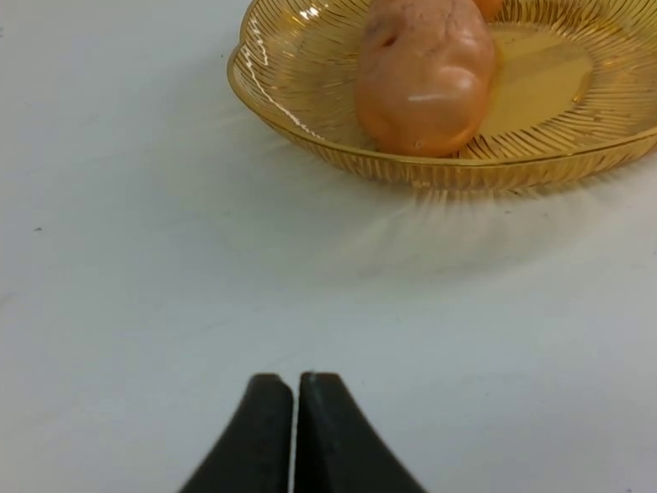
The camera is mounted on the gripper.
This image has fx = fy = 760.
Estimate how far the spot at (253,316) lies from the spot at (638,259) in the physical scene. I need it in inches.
About 6.0 inches
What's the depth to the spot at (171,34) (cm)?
About 49.9 centimetres
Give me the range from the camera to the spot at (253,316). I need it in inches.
About 12.1 inches
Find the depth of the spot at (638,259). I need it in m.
About 0.305 metres
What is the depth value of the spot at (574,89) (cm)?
About 38.1 centimetres
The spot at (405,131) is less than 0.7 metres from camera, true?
Yes
